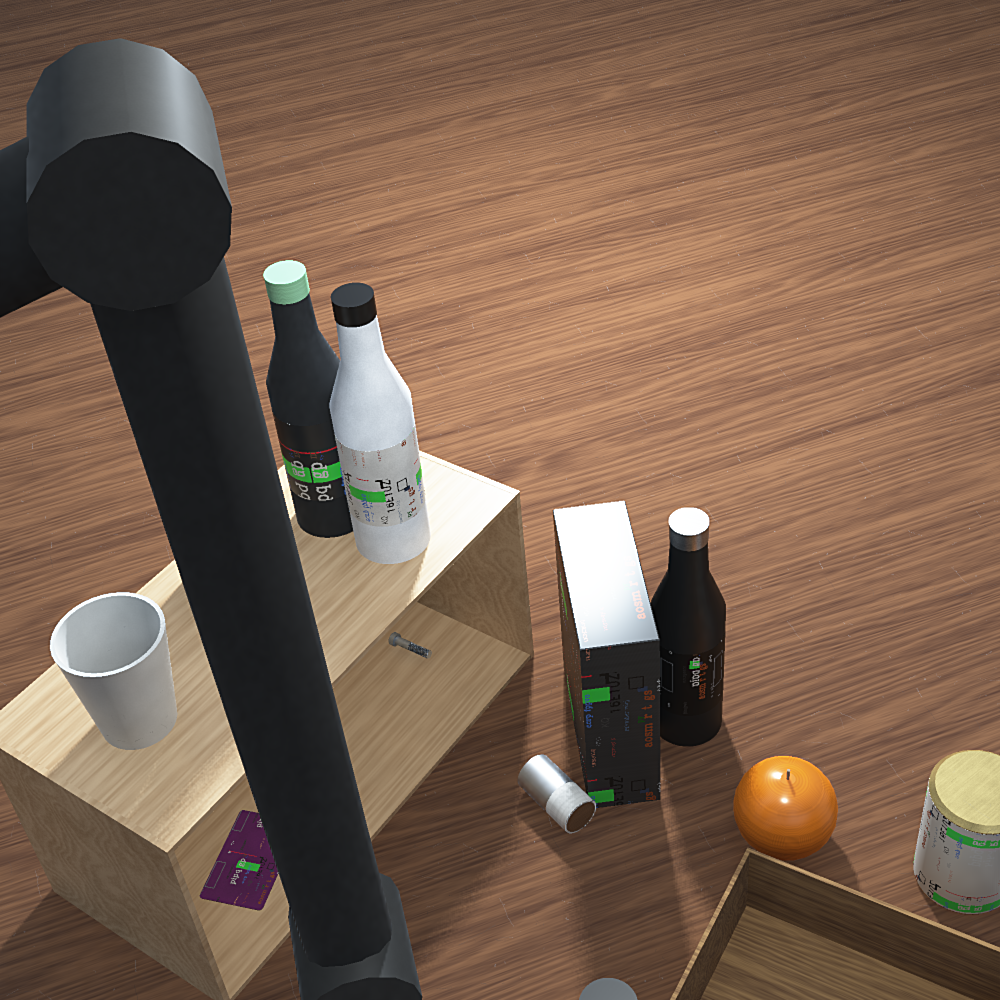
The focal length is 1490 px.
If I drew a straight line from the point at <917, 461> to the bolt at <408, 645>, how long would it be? 21.7 inches.
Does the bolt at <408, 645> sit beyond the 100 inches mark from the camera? No.
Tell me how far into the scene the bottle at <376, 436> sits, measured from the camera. 42.4 inches.
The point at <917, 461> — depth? 59.0 inches.
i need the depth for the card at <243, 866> 46.9 inches.
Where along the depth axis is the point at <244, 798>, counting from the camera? 49.0 inches.
